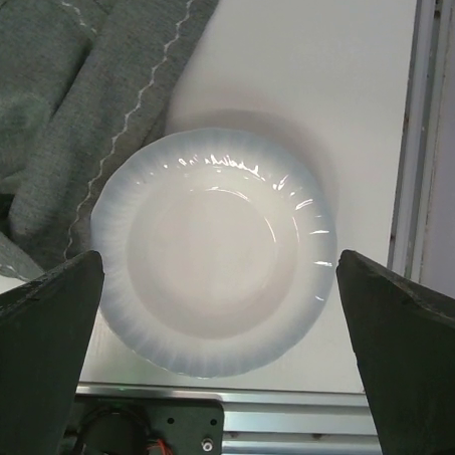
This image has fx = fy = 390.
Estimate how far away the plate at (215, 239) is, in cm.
32.7
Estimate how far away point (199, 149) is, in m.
0.32
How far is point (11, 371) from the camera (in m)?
0.08
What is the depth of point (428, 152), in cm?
40.9
